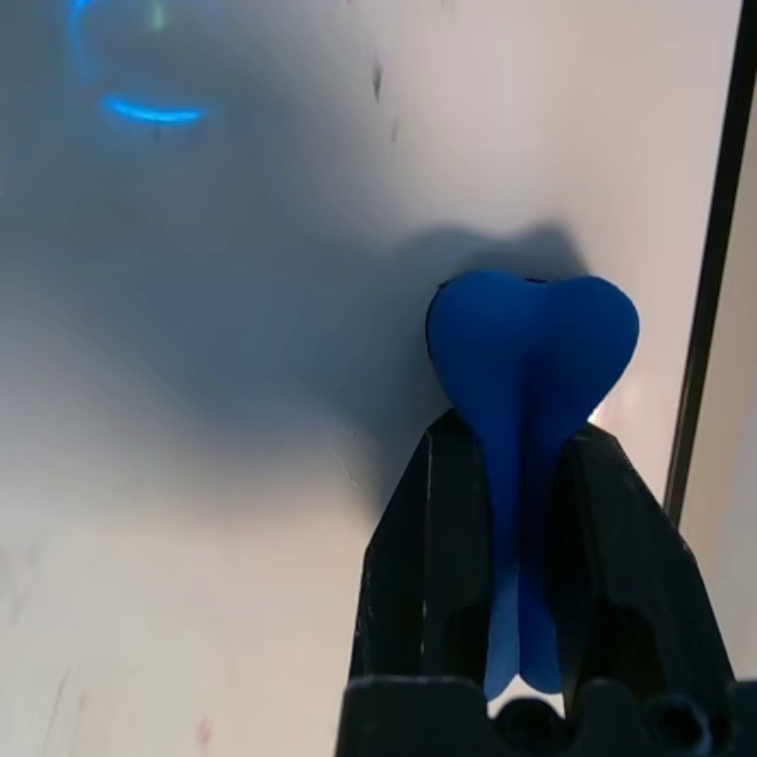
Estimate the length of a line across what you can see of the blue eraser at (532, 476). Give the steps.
Physical size ≈ 6.7 cm
Edges: (532, 281), (532, 682)
Apparent size = 682 − 281 = 401 px
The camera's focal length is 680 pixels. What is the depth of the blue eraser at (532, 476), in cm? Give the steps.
Depth = focal length × physical size ÷ apparent size = 680 × 6.7 ÷ 401 = 11.4 cm
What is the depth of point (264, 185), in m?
0.102
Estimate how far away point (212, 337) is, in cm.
10.7
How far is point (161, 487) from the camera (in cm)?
11.3
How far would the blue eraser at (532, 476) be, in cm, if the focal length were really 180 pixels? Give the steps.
Depth = focal length × physical size ÷ apparent size = 180 × 6.7 ÷ 401 = 3.0 cm
